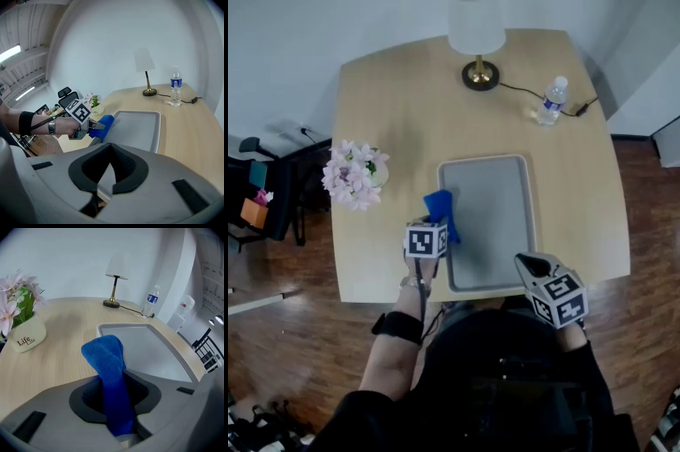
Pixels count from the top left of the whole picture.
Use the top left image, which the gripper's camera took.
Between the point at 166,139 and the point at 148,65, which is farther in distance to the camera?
the point at 148,65

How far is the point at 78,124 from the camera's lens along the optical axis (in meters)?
0.234

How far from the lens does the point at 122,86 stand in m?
0.935

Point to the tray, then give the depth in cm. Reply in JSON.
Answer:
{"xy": [137, 127], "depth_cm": 29.2}

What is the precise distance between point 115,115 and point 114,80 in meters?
0.724

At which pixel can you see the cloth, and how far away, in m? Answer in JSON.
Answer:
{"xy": [103, 122], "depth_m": 0.343}

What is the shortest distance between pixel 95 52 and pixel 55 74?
219.7 cm

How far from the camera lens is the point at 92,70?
3.359ft

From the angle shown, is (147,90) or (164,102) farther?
(147,90)

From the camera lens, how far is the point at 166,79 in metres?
0.588

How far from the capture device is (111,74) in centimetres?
90.6

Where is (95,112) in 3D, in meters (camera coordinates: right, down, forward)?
(-0.143, 0.002, 0.551)

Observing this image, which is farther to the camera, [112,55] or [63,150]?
[112,55]

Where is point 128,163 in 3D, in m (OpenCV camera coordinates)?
(0.019, 0.060, 0.064)

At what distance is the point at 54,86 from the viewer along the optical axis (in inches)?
95.54

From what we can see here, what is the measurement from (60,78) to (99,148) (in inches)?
103.93

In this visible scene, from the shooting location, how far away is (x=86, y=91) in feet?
4.684

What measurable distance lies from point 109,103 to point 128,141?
1.587ft

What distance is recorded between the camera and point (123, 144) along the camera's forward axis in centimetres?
25.3
